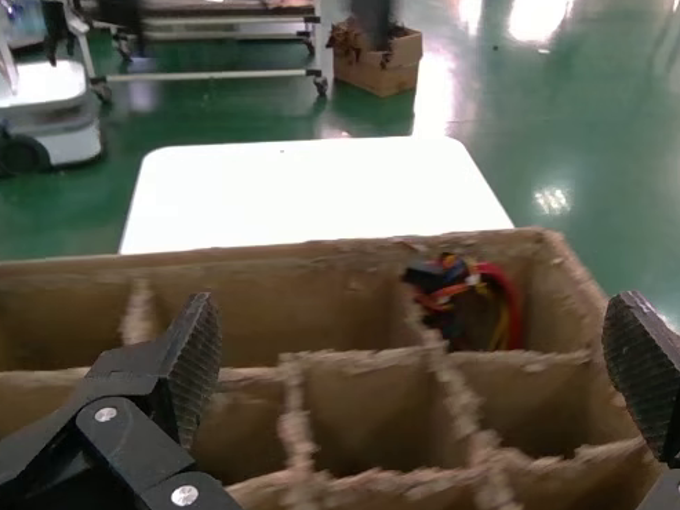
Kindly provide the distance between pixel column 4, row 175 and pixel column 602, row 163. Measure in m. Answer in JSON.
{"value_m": 2.44}
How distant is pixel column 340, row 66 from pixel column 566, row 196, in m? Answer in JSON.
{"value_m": 1.45}
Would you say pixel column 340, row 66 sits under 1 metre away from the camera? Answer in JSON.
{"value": false}
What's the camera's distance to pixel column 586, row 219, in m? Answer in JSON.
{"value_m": 2.20}
